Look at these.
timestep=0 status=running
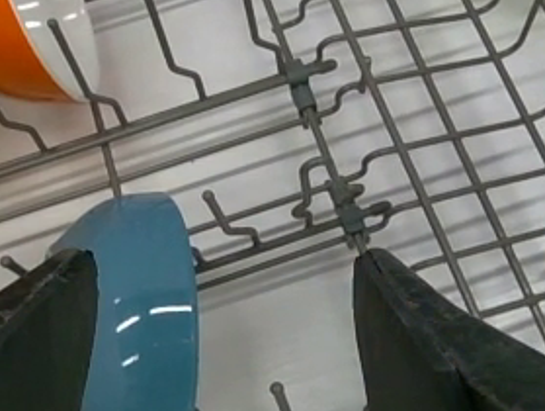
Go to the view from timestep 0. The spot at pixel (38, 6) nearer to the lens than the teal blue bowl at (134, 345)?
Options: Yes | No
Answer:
No
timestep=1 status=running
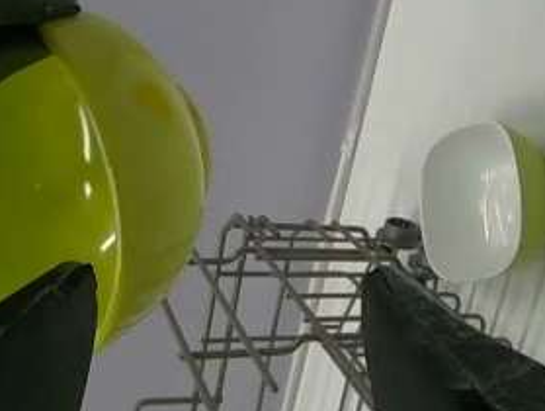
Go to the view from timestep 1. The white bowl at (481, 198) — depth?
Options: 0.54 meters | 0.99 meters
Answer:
0.54 meters
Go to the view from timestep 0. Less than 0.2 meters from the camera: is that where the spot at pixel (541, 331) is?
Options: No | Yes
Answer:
No
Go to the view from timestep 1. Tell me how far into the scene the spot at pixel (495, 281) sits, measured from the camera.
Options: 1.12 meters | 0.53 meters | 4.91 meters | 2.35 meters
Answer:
0.53 meters
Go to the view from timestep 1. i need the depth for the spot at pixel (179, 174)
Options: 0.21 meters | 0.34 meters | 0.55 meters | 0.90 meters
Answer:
0.21 meters
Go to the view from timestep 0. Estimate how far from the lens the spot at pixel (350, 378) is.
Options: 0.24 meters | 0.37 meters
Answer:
0.37 meters
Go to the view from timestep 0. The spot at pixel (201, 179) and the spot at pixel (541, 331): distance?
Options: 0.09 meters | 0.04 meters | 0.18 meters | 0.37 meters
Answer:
0.18 meters
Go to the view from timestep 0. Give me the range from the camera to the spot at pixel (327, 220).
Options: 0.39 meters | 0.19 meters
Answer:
0.39 meters
